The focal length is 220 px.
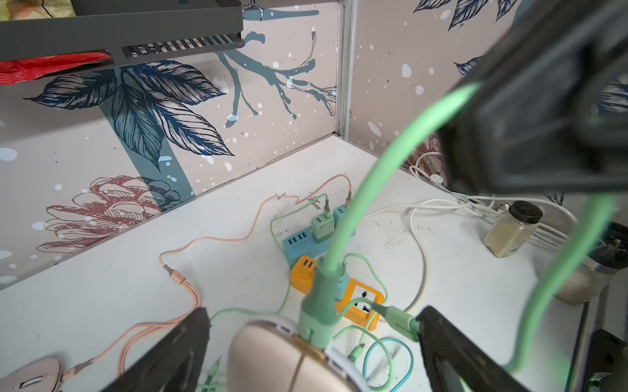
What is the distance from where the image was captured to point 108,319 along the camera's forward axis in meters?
0.37

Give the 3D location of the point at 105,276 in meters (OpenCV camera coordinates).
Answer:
(-0.401, 0.154, 0.427)

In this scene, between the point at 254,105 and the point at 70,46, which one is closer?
the point at 70,46

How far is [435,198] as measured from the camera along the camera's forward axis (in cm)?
56.9

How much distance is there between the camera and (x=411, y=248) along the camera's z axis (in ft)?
1.51

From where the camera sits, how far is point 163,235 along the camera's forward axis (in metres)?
0.50

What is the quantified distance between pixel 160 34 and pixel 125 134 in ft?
0.85

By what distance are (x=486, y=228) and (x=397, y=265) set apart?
24.1 cm

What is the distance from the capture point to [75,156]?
1.433ft

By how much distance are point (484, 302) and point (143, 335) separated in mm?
563

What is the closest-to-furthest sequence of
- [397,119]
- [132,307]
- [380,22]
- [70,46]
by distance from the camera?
[70,46], [132,307], [380,22], [397,119]

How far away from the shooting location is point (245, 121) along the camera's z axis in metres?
0.64

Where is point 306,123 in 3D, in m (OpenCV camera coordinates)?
(-0.023, -0.228, 0.784)

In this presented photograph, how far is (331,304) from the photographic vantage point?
7.2cm

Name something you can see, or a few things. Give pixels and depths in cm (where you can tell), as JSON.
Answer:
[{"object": "jar", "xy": [512, 230], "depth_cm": 39.9}, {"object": "green plug", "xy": [318, 305]}, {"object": "beige wireless mouse", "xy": [288, 359]}]

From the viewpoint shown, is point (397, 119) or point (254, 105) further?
point (397, 119)

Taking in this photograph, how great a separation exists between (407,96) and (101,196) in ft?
2.63

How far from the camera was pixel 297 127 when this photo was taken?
30.31 inches
